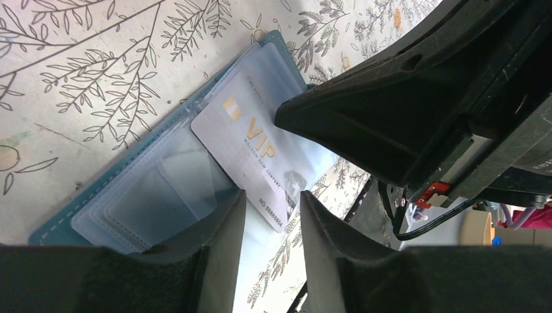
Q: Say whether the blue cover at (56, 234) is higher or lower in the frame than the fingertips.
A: lower
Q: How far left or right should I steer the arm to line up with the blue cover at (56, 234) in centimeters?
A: 7.8 centimeters left
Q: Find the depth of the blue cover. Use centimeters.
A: approx. 10.0 centimeters
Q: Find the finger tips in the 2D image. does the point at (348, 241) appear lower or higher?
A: lower
